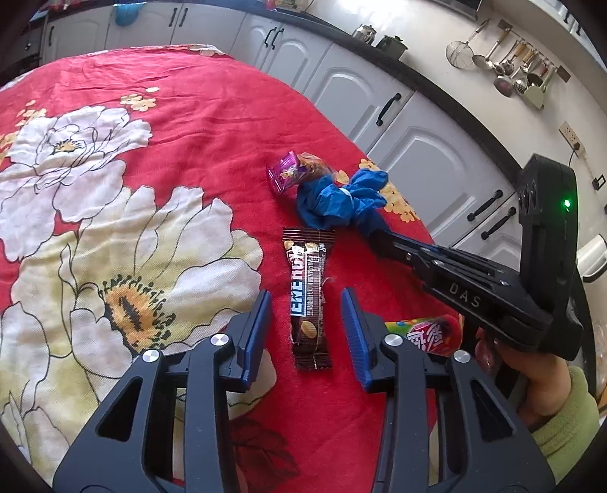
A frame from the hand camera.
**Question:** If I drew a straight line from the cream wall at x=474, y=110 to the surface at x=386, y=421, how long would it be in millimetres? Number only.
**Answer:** 1275

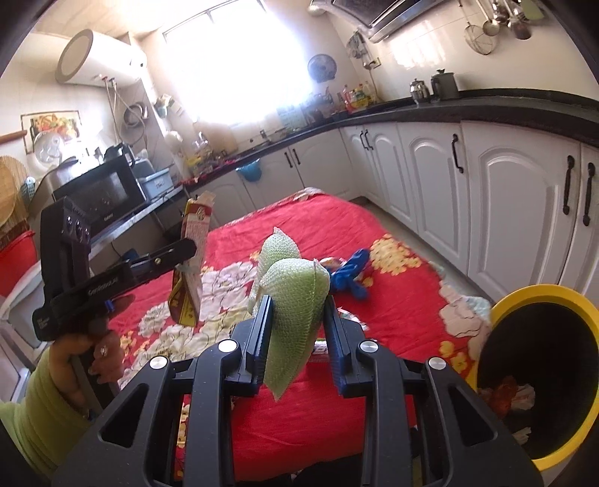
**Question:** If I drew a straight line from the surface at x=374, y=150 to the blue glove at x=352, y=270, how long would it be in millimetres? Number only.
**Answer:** 1135

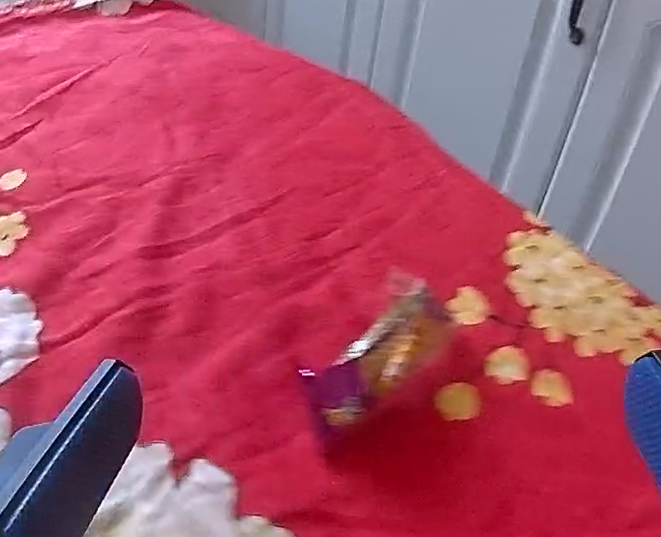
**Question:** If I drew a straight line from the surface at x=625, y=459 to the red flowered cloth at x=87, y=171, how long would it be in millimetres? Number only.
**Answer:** 290

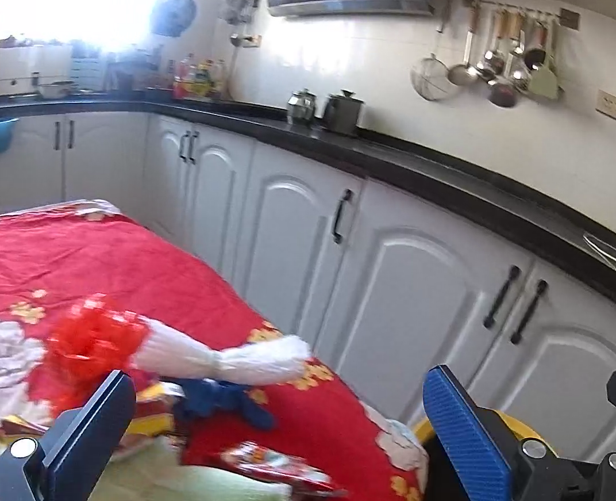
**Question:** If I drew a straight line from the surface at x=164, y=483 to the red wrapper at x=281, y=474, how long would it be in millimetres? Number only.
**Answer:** 77

